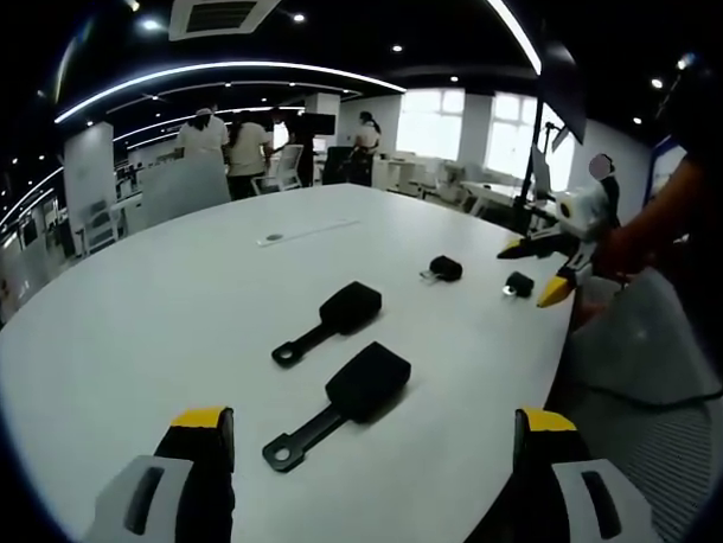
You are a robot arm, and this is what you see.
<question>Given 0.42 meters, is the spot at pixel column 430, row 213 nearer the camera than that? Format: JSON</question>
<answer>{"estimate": false}</answer>
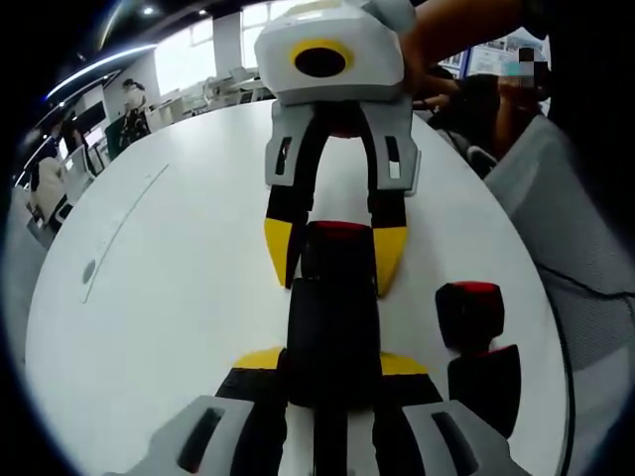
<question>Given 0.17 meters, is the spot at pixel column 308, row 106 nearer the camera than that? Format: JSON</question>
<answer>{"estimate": true}</answer>
